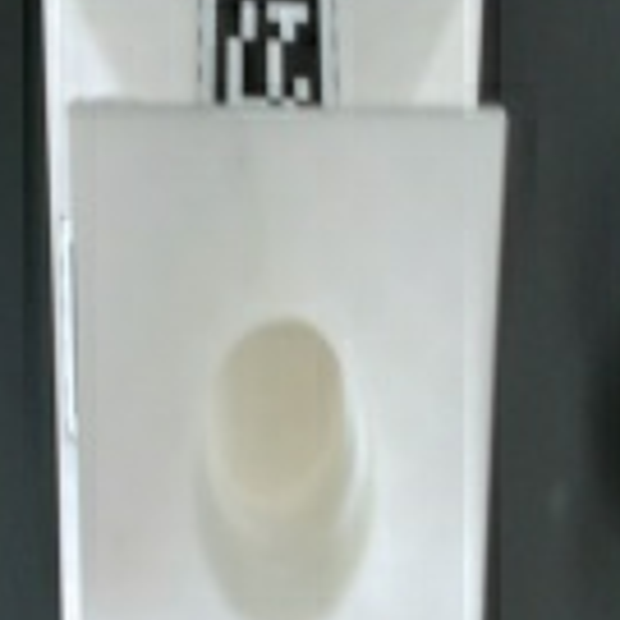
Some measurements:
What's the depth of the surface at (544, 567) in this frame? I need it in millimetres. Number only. 175
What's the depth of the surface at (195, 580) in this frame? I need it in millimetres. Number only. 99
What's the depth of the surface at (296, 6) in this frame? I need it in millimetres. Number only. 153
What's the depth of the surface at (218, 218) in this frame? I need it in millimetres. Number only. 95
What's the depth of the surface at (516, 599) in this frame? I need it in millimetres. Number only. 175
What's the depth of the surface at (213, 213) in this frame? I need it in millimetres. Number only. 95
